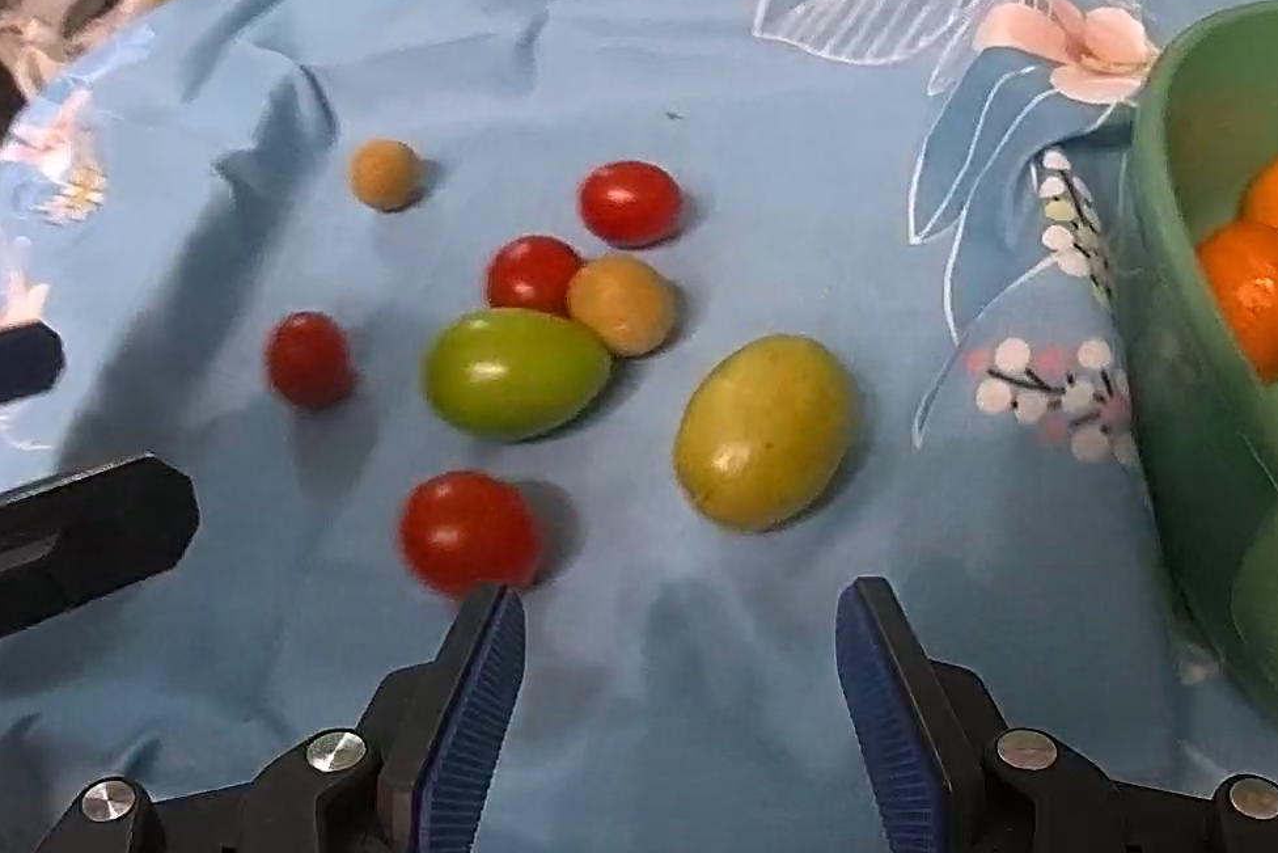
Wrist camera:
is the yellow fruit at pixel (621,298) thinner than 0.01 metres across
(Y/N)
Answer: N
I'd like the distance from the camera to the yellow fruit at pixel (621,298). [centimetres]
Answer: 19.9 centimetres
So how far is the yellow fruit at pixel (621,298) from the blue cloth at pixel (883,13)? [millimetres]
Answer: 147 millimetres
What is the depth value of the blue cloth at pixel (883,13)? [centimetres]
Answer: 25.2 centimetres
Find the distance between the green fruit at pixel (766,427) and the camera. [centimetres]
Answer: 16.0 centimetres
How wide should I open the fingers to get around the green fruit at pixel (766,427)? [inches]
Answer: 1.3 inches
